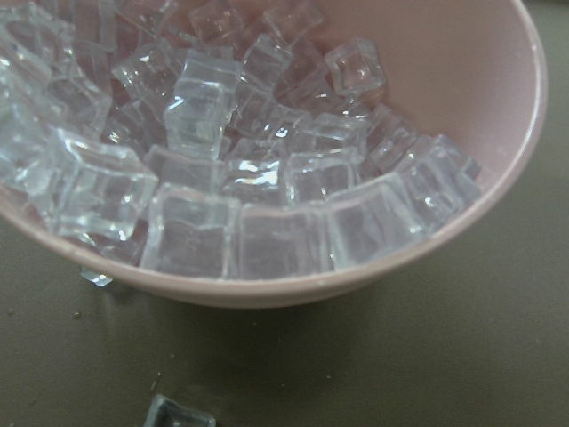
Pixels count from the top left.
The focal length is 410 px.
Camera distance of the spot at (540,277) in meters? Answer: 0.206 m.
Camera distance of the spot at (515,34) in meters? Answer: 0.156 m.
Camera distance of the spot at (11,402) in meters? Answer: 0.169 m.
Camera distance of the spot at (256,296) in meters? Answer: 0.096 m.
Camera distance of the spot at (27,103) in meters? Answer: 0.131 m.
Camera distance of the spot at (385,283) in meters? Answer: 0.202 m.
